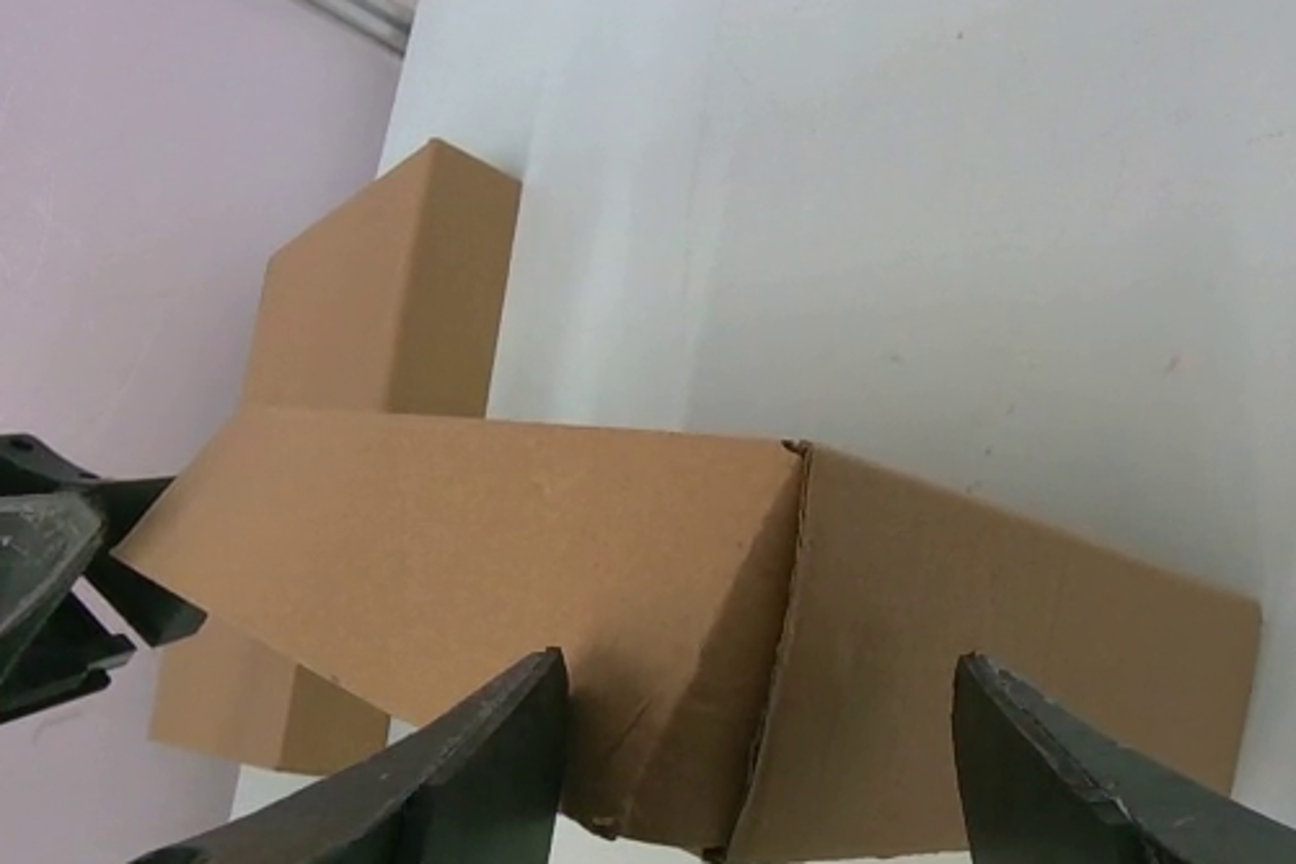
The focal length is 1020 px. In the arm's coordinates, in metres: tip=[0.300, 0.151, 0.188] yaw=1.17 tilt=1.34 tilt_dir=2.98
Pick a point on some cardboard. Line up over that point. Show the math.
Cardboard: pixel (761, 604)
Where the gripper would land: (761, 674)
Offset right in the picture ≈ 0.005 m
Offset up in the picture ≈ 0.010 m
Picture right, in the arm's axes = (cos(yaw), sin(yaw)) = (cos(1.17), sin(1.17)) = (0.390, 0.921)
Picture up, in the arm's axes = (-sin(yaw), cos(yaw)) = (-0.921, 0.390)
Move = offset right × picture right + offset up × picture up = 0.005 × (0.390, 0.921) + 0.010 × (-0.921, 0.390) = (-0.007, 0.009) m
New position = tip + move = (0.300, 0.151) + (-0.007, 0.009) = (0.293, 0.160) m
Length of the move = √((-0.007)² + 0.009²) = 0.011 m
Lined up already (within 0.02 m)? 0.011 < 0.02, so yes
